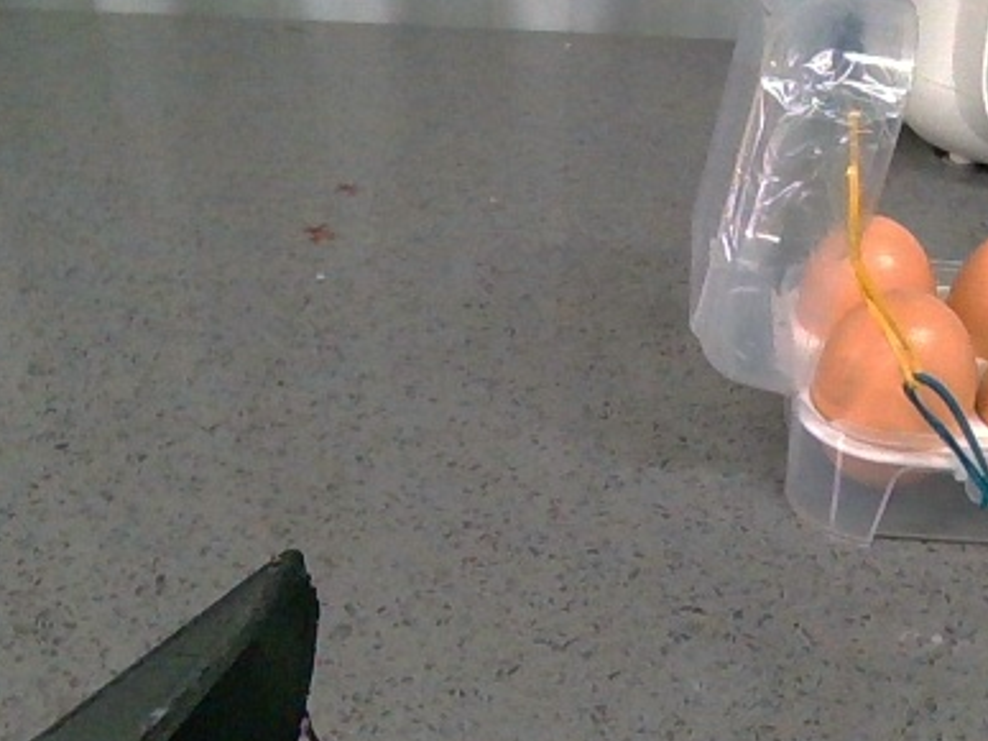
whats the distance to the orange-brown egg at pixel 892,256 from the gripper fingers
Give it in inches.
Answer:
Around 7.8 inches.
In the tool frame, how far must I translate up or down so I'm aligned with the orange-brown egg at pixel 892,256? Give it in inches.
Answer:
Down: 1.7 inches.
